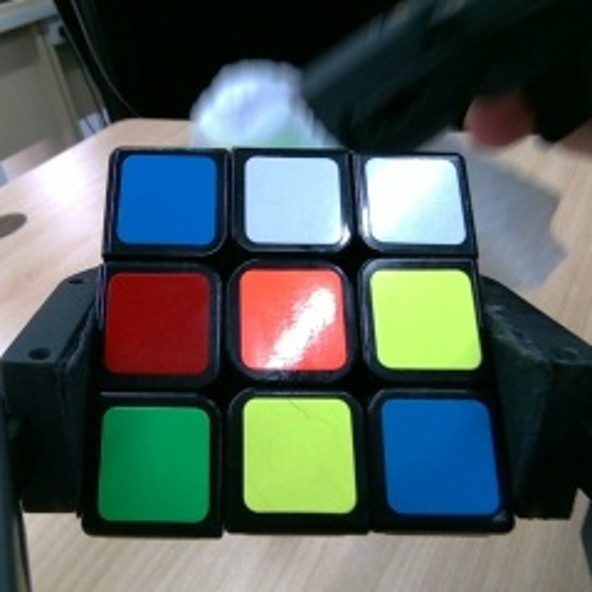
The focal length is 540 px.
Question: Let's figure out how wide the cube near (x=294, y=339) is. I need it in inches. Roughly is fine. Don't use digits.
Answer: Two inches

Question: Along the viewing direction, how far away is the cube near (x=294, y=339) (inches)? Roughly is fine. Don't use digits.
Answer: Three inches

